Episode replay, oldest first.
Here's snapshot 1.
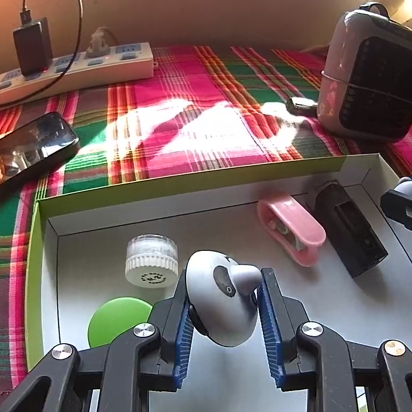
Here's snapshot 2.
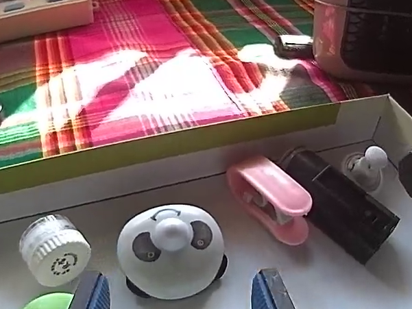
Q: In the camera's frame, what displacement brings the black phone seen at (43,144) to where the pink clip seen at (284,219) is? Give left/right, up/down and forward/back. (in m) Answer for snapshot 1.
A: right: 0.187 m, down: 0.059 m, back: 0.036 m
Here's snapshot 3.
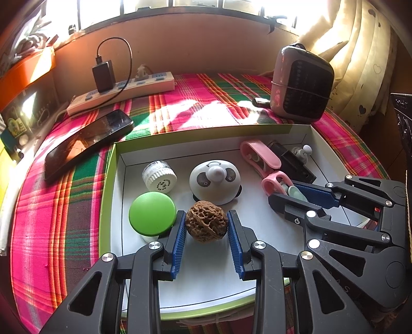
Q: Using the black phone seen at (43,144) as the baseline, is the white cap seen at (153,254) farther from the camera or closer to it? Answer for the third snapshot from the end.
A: closer
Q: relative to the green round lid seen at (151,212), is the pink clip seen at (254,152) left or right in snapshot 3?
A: right
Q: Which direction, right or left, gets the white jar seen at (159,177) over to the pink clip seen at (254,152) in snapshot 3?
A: right
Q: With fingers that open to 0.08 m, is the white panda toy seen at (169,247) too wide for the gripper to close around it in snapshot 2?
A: no
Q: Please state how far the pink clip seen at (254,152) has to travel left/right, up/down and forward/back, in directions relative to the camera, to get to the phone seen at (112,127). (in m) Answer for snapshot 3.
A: left: 0.186 m, up: 0.045 m, forward: 0.033 m
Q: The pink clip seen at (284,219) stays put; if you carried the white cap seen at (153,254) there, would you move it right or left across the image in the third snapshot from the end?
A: right
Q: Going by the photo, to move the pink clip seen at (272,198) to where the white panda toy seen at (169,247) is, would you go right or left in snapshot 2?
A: left
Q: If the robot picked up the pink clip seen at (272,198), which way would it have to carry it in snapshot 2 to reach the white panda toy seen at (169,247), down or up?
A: down
